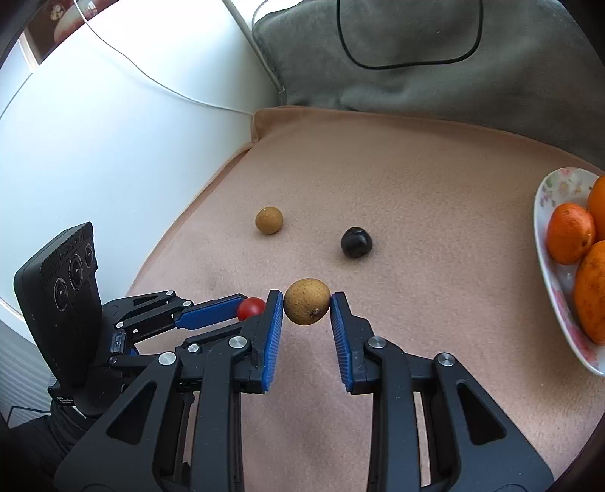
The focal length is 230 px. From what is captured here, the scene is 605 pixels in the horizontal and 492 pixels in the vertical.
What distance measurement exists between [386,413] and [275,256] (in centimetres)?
18.1

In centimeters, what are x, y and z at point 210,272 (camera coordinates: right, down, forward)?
(-10.2, 3.6, 24.1)

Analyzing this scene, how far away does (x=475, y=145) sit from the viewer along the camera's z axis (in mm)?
185

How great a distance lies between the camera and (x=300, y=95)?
33.6 centimetres

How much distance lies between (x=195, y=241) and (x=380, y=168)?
0.245 m

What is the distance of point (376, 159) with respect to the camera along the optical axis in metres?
0.236

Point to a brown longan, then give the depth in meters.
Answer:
(307, 306), 0.113 meters

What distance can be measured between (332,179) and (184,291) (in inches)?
8.31

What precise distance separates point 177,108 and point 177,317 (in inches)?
11.67

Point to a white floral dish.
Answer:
(555,273)

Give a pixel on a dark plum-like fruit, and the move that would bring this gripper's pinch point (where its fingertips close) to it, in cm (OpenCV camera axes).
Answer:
(356, 242), offset (3.9, -3.4, 4.5)

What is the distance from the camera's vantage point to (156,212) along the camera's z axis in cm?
31.0

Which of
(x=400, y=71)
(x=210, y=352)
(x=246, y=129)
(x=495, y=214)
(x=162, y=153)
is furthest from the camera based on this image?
(x=246, y=129)

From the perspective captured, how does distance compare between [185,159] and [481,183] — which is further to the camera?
[185,159]

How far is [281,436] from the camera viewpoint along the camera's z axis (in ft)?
0.382

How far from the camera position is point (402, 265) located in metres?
0.162

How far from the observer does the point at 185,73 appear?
25.1cm

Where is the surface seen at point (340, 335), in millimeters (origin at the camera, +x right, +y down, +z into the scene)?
(15, 39, 88)

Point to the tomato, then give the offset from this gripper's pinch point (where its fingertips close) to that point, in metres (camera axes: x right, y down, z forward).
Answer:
[252,307], offset (-0.037, 0.011, 0.027)

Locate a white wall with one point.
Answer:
(113, 132)

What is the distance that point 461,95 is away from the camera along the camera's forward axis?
0.163 m

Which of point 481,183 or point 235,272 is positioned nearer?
point 481,183
